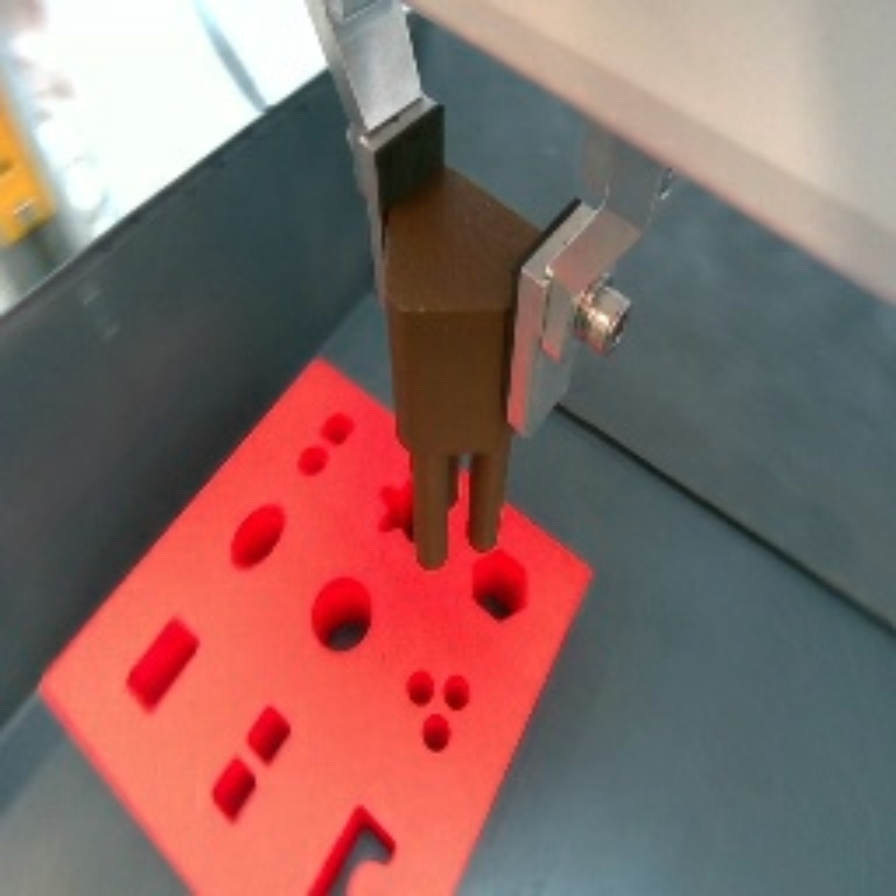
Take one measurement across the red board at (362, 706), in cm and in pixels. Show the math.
True span ≈ 22.4 cm
Edge pixels: (159, 544), (487, 806)
Span in pixels = √((487 − 159)² + (806 − 544)²) = 420 px
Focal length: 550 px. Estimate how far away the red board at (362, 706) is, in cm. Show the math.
Depth = focal length × true span ÷ span in pixels = 550 × 22.4 ÷ 420 = 29.3 cm
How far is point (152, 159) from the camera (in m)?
0.354
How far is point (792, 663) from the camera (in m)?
0.368
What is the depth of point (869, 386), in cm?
36.7
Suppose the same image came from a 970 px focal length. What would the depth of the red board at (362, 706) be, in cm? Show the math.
Depth = focal length × true span ÷ span in pixels = 970 × 22.4 ÷ 420 = 51.7 cm
